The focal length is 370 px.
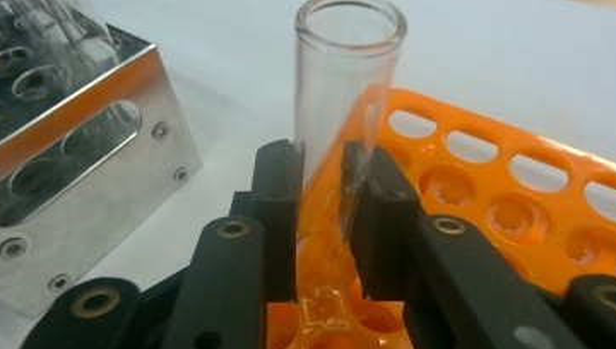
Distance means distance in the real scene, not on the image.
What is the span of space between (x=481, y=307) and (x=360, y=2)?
5.6 centimetres

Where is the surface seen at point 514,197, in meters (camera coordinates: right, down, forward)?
(0.064, 0.007, 0.119)

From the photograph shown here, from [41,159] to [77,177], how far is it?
1.5cm

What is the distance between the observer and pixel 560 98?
21.4 cm

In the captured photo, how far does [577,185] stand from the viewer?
0.120 meters

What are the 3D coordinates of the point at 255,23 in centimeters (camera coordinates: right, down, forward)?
(-4.0, -11.6, 28.2)

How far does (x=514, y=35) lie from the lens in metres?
0.254

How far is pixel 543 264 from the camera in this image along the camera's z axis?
0.342 feet

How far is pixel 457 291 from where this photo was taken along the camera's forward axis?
5.9cm

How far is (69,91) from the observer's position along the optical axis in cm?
12.5

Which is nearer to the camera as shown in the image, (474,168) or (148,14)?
(474,168)

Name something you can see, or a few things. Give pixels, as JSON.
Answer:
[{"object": "glass tube", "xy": [337, 100]}]

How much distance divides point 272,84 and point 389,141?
12.0 cm

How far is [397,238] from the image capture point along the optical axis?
0.261 feet

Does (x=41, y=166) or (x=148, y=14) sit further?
(x=148, y=14)

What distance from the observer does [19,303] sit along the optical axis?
0.140m

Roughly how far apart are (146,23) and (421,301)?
30.2cm

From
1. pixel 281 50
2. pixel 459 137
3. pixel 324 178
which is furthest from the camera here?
pixel 281 50
